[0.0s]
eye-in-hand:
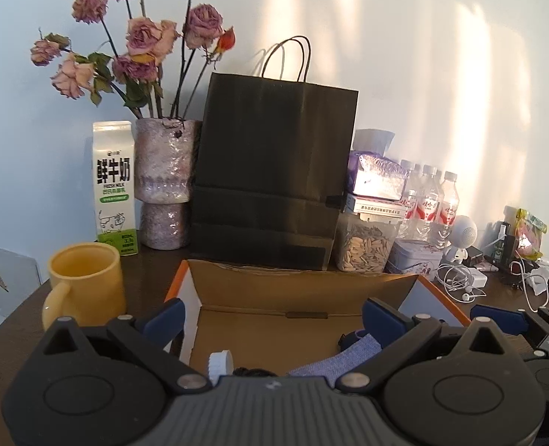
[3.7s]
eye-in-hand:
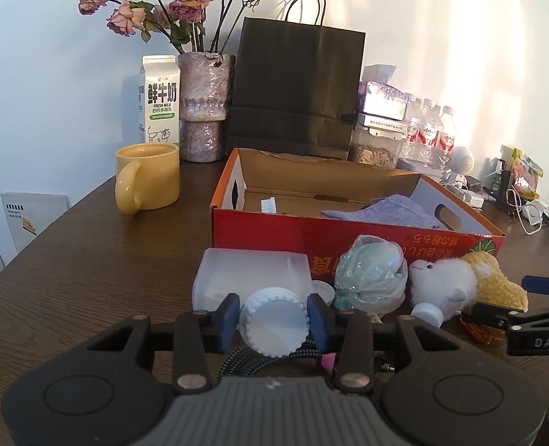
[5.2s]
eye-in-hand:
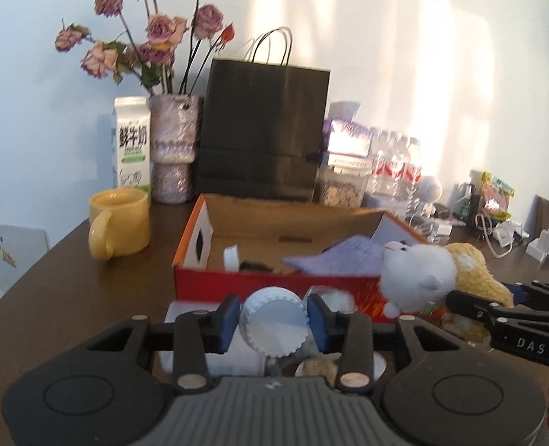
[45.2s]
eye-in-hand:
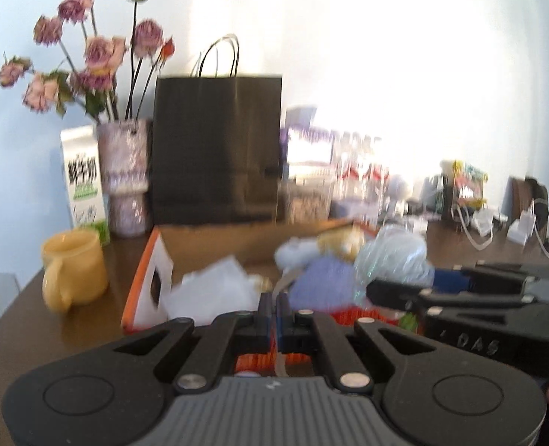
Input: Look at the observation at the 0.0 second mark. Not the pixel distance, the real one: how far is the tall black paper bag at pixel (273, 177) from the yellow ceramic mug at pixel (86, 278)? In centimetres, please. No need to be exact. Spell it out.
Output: thirty-three centimetres
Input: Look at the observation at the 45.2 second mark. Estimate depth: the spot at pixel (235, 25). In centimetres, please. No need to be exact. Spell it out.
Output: fifty-three centimetres
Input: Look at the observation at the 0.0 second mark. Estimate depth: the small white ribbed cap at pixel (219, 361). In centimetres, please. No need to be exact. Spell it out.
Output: twenty-two centimetres
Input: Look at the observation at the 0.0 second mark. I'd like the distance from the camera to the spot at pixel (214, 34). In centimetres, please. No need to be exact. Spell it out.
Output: thirty-three centimetres
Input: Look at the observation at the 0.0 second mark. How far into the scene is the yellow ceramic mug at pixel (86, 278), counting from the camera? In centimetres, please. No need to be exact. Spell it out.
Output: twenty-four centimetres
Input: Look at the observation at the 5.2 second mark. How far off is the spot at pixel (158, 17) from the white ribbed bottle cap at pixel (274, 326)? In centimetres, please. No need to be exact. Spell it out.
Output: fifty-one centimetres
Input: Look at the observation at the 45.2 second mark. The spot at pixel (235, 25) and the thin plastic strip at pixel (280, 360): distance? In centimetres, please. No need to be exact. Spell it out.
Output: sixty-seven centimetres
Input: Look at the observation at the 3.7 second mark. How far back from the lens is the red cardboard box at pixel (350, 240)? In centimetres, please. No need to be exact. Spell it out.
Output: twenty-three centimetres
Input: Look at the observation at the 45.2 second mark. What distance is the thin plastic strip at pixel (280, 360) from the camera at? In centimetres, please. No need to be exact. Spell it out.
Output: twenty-three centimetres
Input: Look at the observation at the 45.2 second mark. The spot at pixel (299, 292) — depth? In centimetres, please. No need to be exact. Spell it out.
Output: thirty-two centimetres
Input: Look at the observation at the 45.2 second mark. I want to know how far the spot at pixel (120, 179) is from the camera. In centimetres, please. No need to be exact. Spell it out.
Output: forty-eight centimetres
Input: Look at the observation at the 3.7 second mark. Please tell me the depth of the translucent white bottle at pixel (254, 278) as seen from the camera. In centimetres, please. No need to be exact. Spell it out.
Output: nineteen centimetres
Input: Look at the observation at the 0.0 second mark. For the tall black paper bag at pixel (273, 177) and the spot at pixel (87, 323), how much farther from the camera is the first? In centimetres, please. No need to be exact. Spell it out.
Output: twenty-two centimetres
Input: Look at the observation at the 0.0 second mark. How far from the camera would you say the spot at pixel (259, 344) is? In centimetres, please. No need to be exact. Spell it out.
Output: thirty centimetres
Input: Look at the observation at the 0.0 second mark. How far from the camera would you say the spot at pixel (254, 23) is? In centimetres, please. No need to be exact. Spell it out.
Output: forty-seven centimetres
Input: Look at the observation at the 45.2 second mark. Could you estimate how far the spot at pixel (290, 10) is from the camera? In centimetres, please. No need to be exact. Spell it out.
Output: fifty-five centimetres
